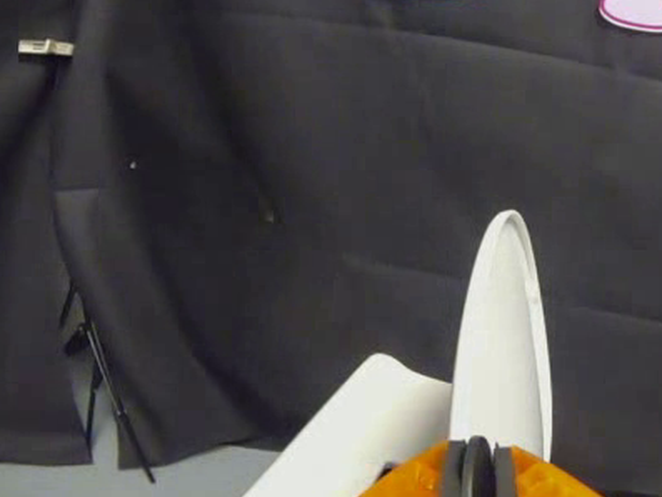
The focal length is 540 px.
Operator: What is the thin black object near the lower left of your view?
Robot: Part of a black stand or tripod
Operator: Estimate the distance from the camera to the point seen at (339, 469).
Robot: Estimated at 404 mm.
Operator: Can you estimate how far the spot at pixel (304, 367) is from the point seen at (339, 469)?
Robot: Estimated: 689 mm.
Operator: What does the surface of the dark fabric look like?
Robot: It is plain and dark, with visible folds and creases.
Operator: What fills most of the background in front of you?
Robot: A dark cloth curtain
